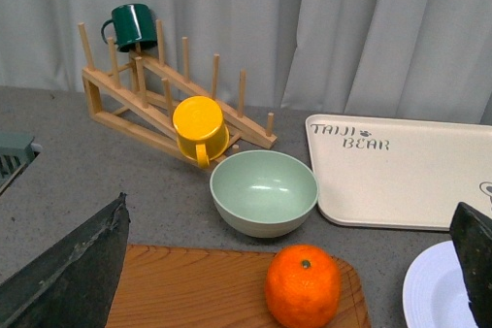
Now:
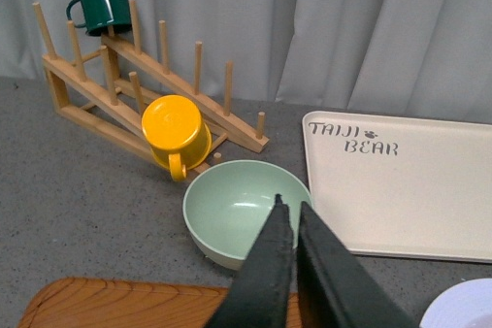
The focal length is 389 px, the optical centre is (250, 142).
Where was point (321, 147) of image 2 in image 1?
[322, 144]
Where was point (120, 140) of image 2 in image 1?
[149, 139]
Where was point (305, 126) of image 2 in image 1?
[307, 127]
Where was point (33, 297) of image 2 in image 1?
hidden
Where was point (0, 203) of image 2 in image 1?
[51, 189]
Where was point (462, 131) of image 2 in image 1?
[446, 130]
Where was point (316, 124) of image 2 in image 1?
[317, 125]
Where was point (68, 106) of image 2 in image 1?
[101, 112]
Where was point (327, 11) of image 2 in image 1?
[324, 27]
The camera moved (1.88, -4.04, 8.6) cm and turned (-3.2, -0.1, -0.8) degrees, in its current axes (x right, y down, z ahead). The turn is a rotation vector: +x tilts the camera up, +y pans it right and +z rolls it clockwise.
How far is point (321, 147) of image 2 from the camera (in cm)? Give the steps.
In image 1: (322, 144)
Lens distortion: small
With the camera's turn undone = (322, 144) rotated by (3.2, 0.1, 0.8) degrees = (323, 123)
Shift in y = 123 - 147 = -24 px
Pixels from centre = 123 - 142 = -19 px
Depth = (focal length * move down - pixels from centre * move ahead) / shift = (389 * (-4.04) - (-19) * 8.6) / (-24) = (-1571.56 - (-163.4)) / (-24) = -1408.16 / (-24) = 58.7 cm
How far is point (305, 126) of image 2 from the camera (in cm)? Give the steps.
In image 1: (307, 127)
Lens distortion: small
With the camera's turn undone = (307, 127) rotated by (3.2, 0.1, 0.8) degrees = (308, 106)
Shift in y = 106 - 126 = -20 px
Pixels from centre = 106 - 142 = -36 px
Depth = (focal length * move down - pixels from centre * move ahead) / shift = (389 * (-4.04) - (-36) * 8.6) / (-20) = (-1571.56 - (-309.6)) / (-20) = -1261.96 / (-20) = 63.1 cm
